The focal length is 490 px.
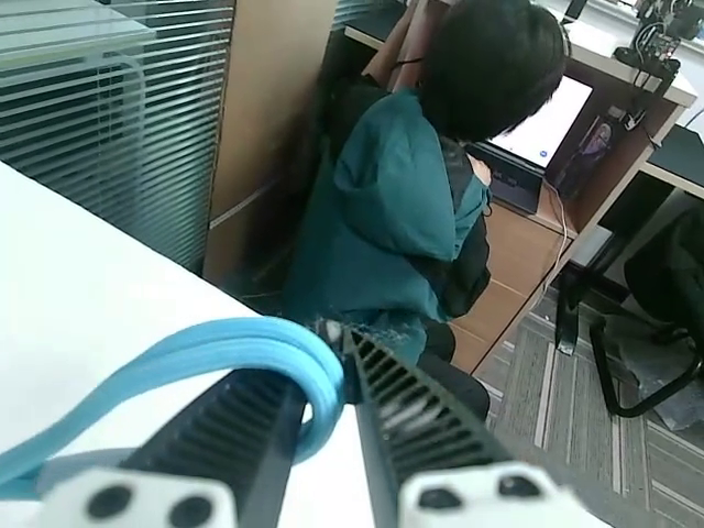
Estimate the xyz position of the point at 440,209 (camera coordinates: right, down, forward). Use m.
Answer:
(0.139, -0.097, 0.874)

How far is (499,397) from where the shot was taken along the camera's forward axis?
5.662 ft

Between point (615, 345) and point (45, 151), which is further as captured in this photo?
point (615, 345)

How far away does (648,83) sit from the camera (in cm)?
111.7

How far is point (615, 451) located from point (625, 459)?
36 millimetres

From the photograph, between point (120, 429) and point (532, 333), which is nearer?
point (120, 429)

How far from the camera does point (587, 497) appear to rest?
1.518m

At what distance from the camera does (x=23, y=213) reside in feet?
1.636

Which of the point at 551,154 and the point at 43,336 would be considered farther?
the point at 551,154

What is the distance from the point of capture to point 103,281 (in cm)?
47.0

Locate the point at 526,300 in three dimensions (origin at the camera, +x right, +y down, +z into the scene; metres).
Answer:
(0.477, 0.106, 1.440)

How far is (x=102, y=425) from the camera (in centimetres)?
37.2

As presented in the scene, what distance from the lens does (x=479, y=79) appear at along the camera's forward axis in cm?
84.5

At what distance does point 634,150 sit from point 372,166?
2.472 ft

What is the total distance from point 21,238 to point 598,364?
2.052 m

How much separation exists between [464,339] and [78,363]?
1.332m

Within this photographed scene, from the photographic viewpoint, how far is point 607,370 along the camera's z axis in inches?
78.34

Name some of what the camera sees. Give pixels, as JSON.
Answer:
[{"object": "blue strap", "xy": [220, 344]}]
